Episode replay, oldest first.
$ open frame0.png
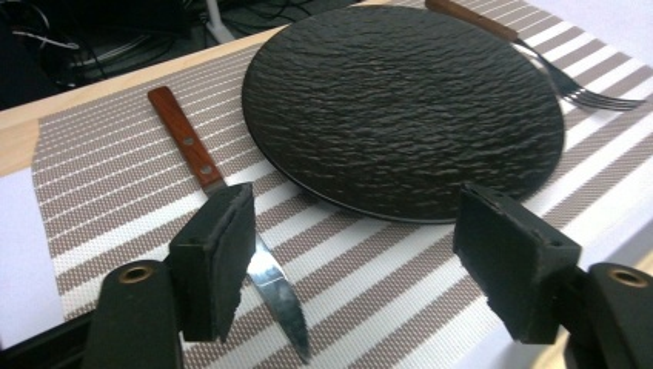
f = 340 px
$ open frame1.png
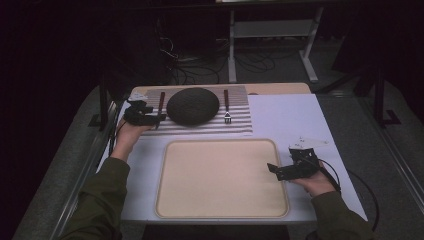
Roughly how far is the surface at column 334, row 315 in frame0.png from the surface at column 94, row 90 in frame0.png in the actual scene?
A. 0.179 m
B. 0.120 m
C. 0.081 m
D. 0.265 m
D
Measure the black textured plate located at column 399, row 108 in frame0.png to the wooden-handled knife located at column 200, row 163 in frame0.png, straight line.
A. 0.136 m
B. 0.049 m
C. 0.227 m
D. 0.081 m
A
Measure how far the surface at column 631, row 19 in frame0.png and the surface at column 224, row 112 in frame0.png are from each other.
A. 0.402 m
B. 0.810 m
A
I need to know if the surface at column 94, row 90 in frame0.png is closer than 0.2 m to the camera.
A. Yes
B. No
B
